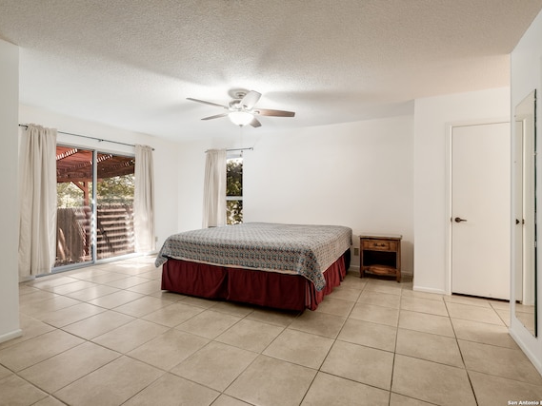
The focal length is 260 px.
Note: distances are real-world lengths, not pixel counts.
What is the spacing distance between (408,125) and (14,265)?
4850mm

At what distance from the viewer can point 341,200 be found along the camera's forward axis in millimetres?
4392

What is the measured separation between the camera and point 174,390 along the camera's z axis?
1.60 m

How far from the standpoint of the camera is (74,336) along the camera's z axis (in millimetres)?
2298

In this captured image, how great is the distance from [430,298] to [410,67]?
254 cm

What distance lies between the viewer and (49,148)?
13.2 ft

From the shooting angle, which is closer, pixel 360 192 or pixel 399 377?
pixel 399 377

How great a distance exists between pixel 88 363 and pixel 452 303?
11.2ft

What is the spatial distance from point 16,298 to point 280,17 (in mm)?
3068

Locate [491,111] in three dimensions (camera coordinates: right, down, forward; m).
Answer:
(2.52, -1.04, 2.81)

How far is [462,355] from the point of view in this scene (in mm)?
1839

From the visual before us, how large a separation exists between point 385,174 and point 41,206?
16.9ft

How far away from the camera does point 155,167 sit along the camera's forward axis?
18.6 feet

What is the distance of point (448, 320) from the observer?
93.7 inches

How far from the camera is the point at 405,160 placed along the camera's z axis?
3897 mm

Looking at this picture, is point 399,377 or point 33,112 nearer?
point 399,377

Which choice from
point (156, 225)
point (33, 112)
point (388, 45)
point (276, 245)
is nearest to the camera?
point (388, 45)

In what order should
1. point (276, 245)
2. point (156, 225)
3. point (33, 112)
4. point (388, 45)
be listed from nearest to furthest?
point (388, 45) → point (276, 245) → point (33, 112) → point (156, 225)

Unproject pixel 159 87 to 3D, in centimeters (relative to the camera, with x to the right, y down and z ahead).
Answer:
(-126, -131, 303)

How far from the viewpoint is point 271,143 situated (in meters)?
5.06

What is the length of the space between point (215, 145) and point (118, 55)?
3.33 metres

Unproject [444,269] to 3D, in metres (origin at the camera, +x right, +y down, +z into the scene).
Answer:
(2.11, 0.81, 3.04)

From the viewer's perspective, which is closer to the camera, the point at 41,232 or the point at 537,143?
the point at 537,143
